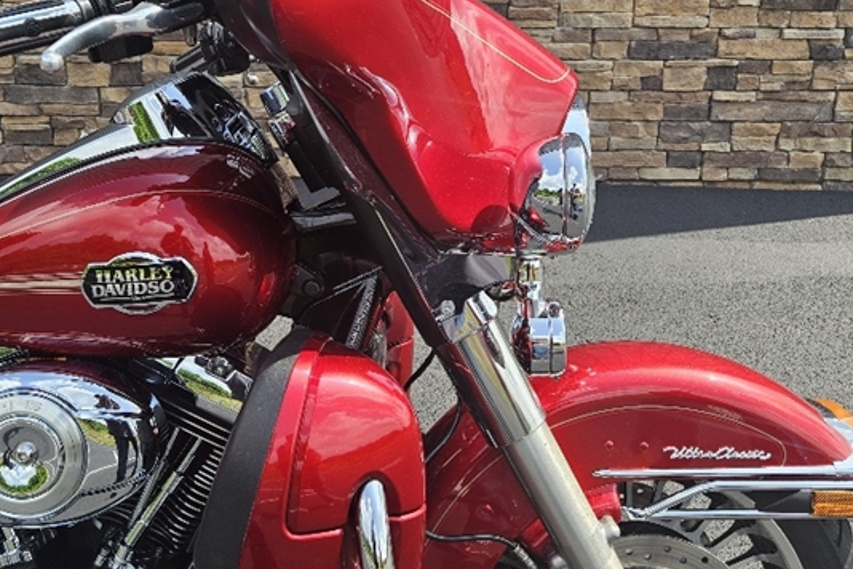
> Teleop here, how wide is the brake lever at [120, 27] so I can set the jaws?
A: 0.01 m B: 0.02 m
B
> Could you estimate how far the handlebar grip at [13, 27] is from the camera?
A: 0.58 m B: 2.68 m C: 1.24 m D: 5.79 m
C
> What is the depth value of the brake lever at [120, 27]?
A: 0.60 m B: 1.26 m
B
